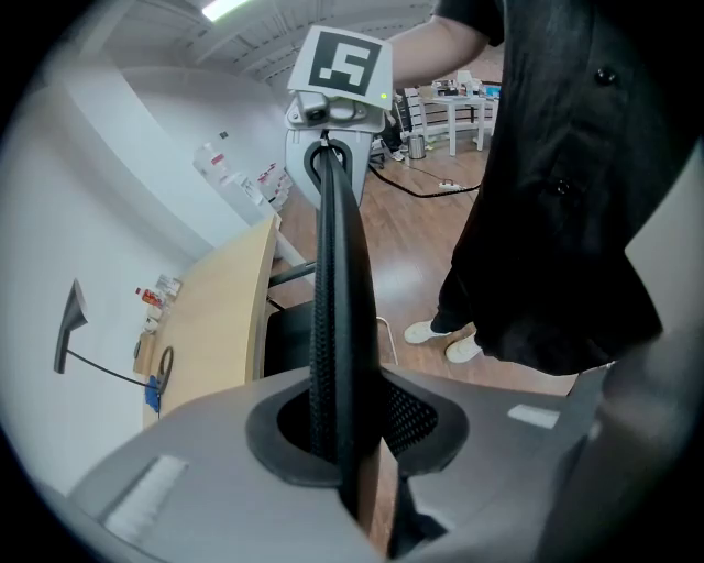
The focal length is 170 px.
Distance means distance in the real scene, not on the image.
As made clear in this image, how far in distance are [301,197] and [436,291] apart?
237.1cm

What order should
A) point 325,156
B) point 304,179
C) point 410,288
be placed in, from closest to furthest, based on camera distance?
point 325,156 < point 304,179 < point 410,288

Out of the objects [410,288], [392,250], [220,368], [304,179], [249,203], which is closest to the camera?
[304,179]

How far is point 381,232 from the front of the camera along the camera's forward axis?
1.443 m

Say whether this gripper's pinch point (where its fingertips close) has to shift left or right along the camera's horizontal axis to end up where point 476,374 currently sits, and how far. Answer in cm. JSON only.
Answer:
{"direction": "right", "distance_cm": 71.1}

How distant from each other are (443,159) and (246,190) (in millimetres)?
2526

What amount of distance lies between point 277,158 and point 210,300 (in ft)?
14.522

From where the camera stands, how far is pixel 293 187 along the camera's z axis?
108.72 inches

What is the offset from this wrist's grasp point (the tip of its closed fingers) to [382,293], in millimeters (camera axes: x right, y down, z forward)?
(212, 47, 1056)

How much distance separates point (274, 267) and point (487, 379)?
204.6 cm

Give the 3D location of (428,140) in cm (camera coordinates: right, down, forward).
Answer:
(130.7, -237.1, 215.2)

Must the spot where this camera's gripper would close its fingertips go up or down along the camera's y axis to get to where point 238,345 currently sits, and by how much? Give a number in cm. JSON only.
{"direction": "down", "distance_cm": 11.8}

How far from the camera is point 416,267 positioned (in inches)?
46.02

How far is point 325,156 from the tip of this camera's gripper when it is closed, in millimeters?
175

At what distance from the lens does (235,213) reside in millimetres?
1439

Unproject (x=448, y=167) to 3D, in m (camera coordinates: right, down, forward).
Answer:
(1.210, -1.400, 1.654)

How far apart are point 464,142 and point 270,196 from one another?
3296 millimetres

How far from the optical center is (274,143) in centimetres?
328.0

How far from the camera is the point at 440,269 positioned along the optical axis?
1.098 m

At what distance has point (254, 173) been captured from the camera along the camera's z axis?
233.4cm

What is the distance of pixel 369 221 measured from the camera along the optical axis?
1568 mm

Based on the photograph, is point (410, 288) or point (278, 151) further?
point (278, 151)

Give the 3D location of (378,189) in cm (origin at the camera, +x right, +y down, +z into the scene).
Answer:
(32.4, -106.5, 179.8)

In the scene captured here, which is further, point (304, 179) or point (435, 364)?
point (435, 364)

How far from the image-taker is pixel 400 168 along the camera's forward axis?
75.33 inches

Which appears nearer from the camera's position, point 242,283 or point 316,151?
point 316,151

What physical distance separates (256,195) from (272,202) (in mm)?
587
